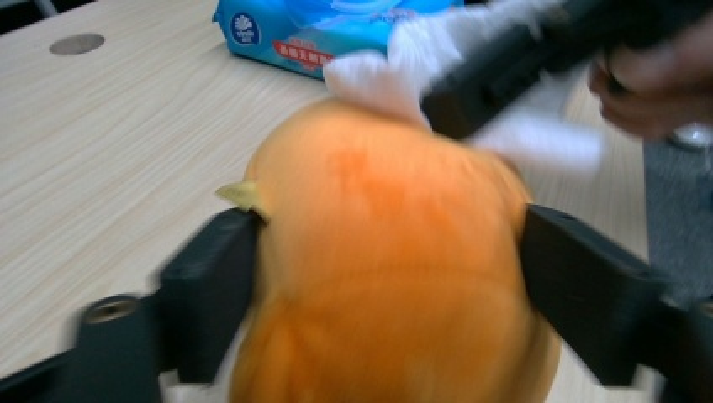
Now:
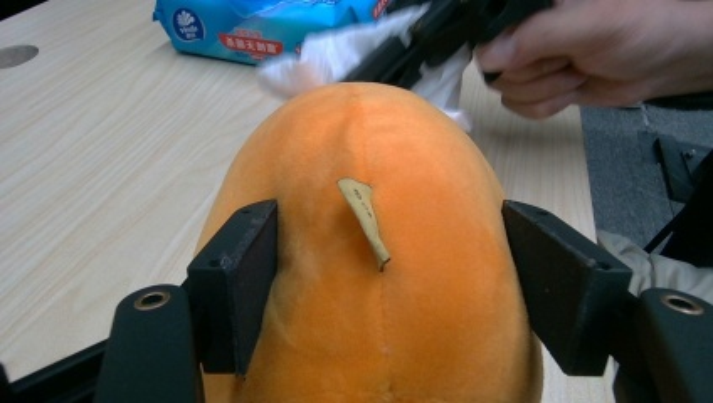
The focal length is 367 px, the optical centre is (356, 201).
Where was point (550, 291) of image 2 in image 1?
on the gripper
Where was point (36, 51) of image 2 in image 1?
[102, 40]
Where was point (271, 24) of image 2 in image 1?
[326, 37]
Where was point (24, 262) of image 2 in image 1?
[62, 251]
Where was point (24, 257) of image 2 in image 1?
[63, 246]
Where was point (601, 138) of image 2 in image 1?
[654, 177]
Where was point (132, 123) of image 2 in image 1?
[179, 121]
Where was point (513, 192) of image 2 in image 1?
hidden
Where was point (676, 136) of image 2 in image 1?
out of view
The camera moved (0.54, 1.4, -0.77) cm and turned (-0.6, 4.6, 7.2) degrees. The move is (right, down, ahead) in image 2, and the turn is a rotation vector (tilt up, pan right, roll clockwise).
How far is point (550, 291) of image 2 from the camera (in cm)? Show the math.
Same point in image 1: it moves with the camera, so can't triangulate
Depth by eye ~ 7.4 cm
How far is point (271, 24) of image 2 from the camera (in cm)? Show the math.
Same point in image 1: (326, 37)
Lens distortion: small
Corrected for the turn = (326, 37) rotated by (0.6, -4.6, -7.2) degrees = (275, 37)
Disparity in y = 37 - 24 = 13 px
Pixels from centre = 37 - 201 = -164 px
Depth = (focal length * move down - pixels from centre * move ahead) / disparity = (367 * 1.4 - (-164) * (-0.77)) / 13 = (513.8 - 126.28) / 13 = 387.52 / 13 = 29.8 cm
